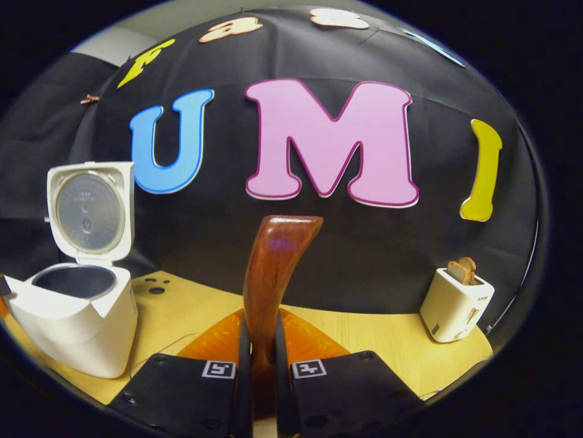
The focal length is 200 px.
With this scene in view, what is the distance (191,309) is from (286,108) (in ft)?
2.000

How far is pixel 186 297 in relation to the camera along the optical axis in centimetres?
48.1

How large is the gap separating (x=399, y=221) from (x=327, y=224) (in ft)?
0.542

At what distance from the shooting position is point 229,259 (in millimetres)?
491

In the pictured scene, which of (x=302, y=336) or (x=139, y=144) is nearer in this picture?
(x=302, y=336)

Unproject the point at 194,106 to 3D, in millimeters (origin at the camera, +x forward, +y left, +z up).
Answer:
(373, 229, 331)

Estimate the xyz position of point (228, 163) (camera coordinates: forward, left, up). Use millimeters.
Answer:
(406, 139, 144)

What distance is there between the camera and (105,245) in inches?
10.50

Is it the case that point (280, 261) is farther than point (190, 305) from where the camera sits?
No

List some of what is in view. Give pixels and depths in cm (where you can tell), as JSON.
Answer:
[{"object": "wooden spoon", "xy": [270, 274], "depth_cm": 8.5}, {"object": "white toaster", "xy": [456, 304]}]

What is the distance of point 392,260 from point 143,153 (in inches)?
29.23

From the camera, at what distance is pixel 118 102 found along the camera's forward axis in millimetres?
390

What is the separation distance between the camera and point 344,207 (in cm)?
39.4

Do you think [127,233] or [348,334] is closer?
[127,233]

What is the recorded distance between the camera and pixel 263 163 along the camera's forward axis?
15.43 inches

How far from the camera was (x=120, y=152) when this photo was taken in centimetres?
42.3

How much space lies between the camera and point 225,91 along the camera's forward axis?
0.362m

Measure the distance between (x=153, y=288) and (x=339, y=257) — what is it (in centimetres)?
58.2
